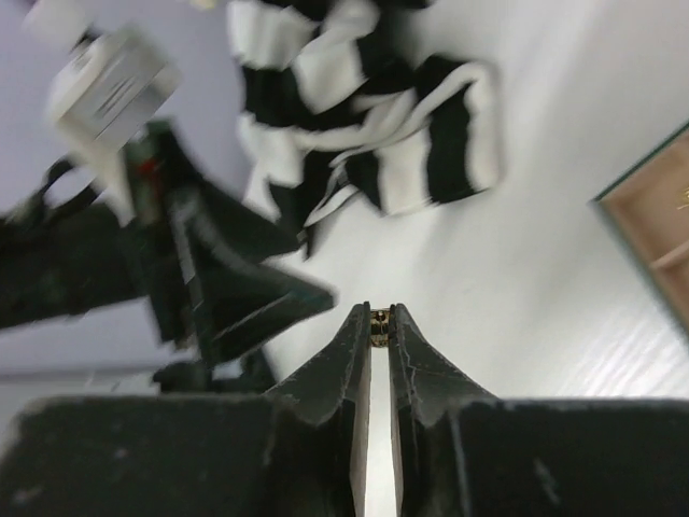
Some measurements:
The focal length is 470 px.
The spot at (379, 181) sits 405 millimetres from the camera.
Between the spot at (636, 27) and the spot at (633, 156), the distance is 71 millimetres.
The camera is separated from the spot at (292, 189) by 472 millimetres.
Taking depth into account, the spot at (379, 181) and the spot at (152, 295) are 226 millimetres apart.
